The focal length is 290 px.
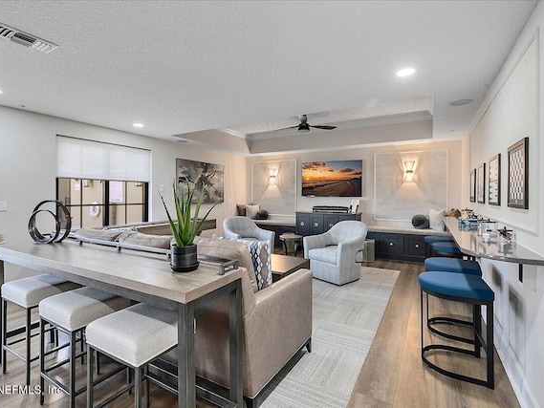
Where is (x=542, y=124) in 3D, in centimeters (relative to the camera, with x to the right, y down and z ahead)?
(150, -44, 164)

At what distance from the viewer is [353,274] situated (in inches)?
172

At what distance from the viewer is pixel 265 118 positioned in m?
4.23

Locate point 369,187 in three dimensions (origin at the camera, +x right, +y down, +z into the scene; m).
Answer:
(2.19, -0.36, 6.52)

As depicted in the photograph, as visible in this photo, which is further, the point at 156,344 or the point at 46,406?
the point at 46,406

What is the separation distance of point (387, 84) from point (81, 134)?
427cm

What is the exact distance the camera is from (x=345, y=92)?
3171 millimetres

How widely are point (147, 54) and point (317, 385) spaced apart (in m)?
2.79

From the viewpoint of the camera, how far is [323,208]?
658cm

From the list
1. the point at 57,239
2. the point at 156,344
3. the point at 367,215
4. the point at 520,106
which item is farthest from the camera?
the point at 367,215

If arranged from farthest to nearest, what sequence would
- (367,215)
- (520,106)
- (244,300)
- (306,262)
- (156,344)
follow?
(367,215) → (306,262) → (520,106) → (244,300) → (156,344)

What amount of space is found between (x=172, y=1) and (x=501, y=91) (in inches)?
107

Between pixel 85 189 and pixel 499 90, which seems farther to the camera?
pixel 85 189

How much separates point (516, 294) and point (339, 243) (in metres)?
2.62

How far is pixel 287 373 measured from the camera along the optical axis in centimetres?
215

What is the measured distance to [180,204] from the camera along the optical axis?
1.60 meters

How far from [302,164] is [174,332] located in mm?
6101

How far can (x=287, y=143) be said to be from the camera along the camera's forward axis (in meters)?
7.03

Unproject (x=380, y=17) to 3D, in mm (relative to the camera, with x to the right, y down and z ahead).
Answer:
(673, -1166, 1813)

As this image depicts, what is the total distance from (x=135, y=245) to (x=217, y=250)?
711mm

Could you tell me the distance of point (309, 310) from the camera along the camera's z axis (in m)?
2.40

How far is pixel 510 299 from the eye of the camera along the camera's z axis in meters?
2.20
